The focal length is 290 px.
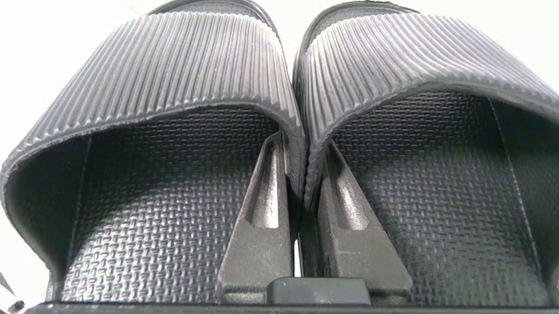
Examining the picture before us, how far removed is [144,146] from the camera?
5.46 inches

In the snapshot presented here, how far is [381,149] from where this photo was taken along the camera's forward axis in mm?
139

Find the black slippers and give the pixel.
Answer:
[193, 104]

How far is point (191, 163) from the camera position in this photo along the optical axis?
13.7 centimetres

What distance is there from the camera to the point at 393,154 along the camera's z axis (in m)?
0.140
